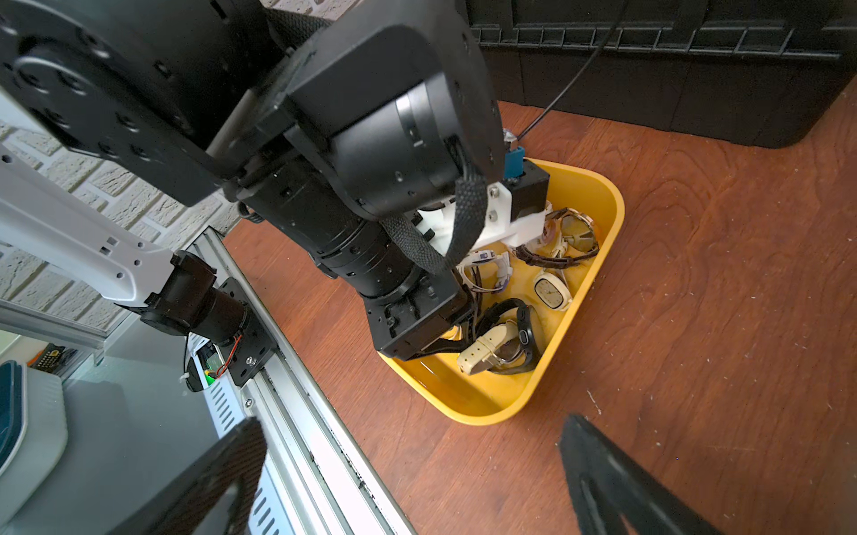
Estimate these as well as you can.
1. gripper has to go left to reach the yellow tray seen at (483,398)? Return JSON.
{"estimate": false}
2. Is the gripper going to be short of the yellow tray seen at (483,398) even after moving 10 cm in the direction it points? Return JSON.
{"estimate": true}
